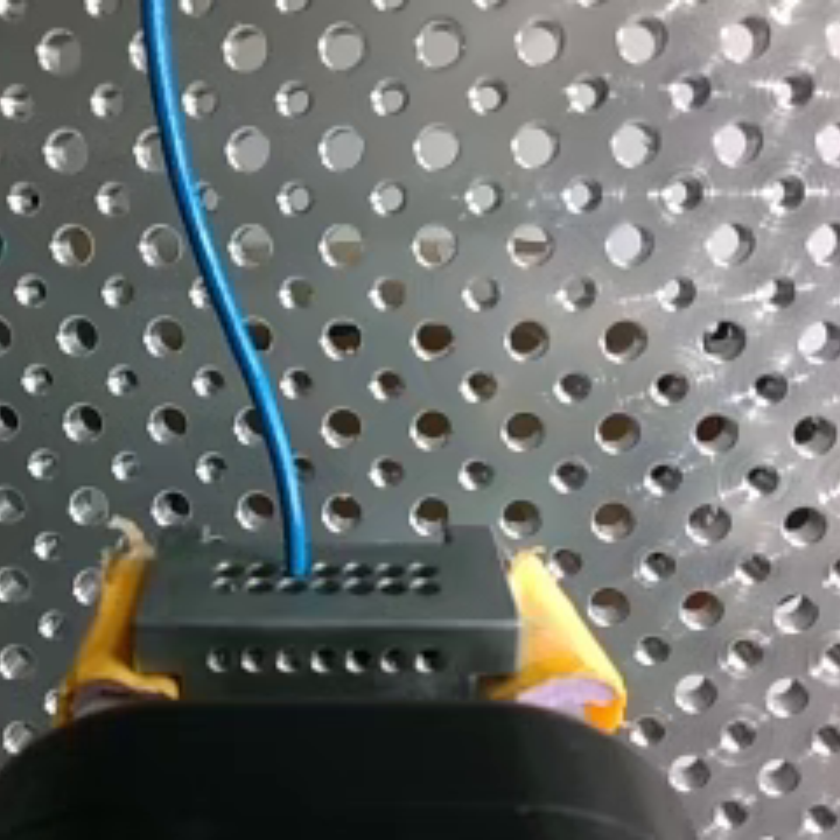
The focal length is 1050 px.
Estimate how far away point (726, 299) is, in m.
0.221
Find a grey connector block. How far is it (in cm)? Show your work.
Location: (390, 628)
Opposite edges: (141, 612), (516, 612)
Apparent size = 516 - 141 = 375 px
True size ≈ 3.9 cm
Depth = focal length × true size / apparent size = 1050 × 3.9 / 375 = 10.9 cm
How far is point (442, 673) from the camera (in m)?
0.110
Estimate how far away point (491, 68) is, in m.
0.216
